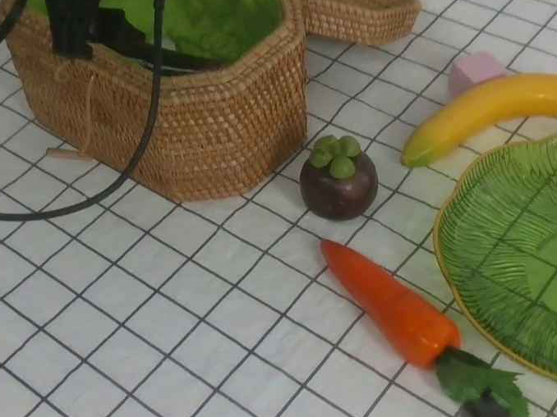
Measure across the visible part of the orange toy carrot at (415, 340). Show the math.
True size: about 4.0 cm
Endpoints: (402, 357), (439, 312)
Apparent size = sqrt((439 - 402)^2 + (357 - 312)^2) = 58 px
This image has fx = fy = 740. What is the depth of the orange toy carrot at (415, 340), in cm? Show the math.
Depth = focal length * true size / apparent size = 740 * 4.0 / 58 = 51.0 cm
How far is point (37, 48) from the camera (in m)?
0.63
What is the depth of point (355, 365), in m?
0.54
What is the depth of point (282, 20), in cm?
61.1
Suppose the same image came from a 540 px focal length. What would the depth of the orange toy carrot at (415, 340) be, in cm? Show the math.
Depth = focal length * true size / apparent size = 540 * 4.0 / 58 = 37.2 cm
